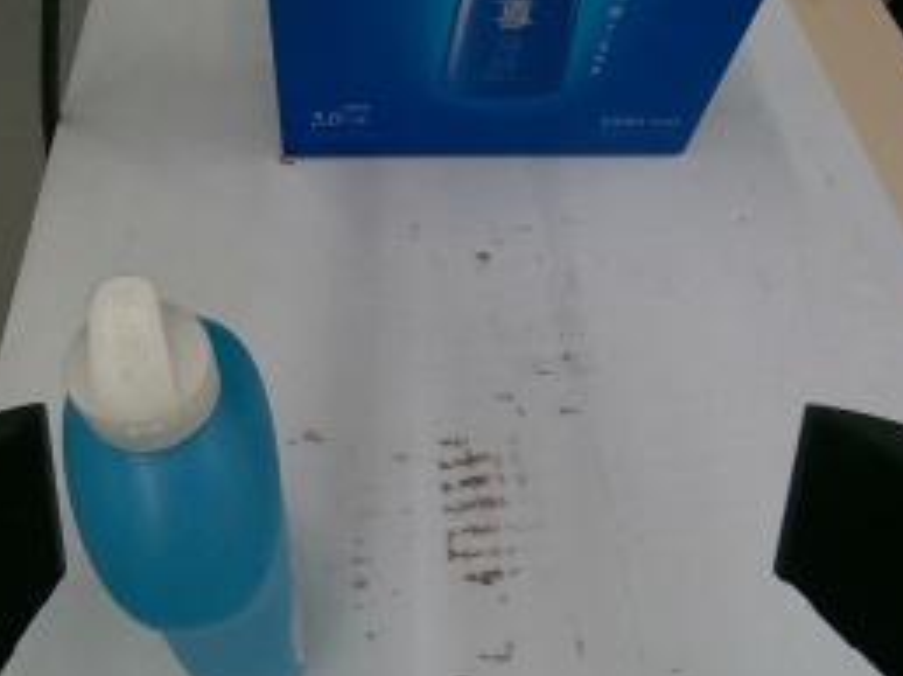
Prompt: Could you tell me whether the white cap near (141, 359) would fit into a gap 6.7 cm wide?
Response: yes

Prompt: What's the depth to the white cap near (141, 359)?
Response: 16.2 cm

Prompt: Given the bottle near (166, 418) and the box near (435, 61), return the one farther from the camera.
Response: the box

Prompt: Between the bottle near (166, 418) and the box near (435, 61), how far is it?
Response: 31.5 cm

